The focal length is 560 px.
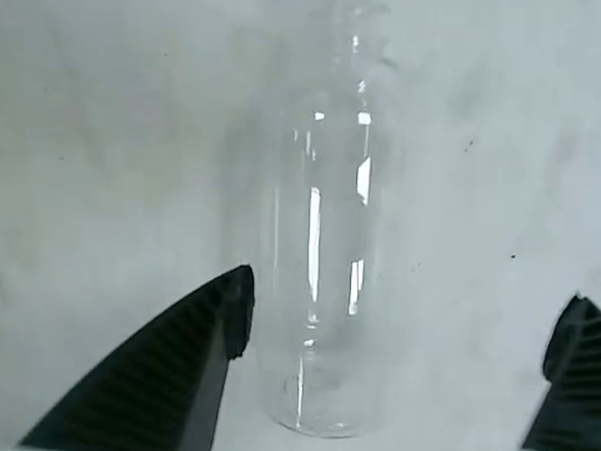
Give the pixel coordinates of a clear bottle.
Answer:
[321,290]

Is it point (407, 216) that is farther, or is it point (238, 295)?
point (407, 216)

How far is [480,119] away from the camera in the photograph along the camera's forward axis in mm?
169

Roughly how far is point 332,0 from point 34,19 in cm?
9.0

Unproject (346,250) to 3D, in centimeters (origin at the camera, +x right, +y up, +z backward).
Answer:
(1.5, -0.8, -18.2)

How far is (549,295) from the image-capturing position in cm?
18.4

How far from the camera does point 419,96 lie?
167 mm

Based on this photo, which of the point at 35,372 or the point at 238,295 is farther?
the point at 35,372

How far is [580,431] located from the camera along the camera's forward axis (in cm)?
8.6

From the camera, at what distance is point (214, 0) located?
162 millimetres

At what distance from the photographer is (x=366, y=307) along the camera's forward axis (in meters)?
0.187

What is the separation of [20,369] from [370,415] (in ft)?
0.408

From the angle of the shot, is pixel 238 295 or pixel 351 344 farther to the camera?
pixel 351 344

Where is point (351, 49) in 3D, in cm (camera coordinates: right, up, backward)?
(1.5, 5.1, -16.3)

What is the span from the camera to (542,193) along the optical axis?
17.5cm

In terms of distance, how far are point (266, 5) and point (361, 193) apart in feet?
0.202

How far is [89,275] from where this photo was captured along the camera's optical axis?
188mm

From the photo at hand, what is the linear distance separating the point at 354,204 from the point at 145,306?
0.256 feet
